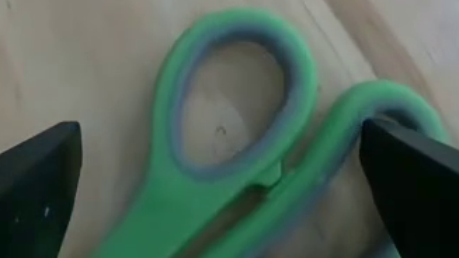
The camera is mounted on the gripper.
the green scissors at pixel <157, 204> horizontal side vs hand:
Left.
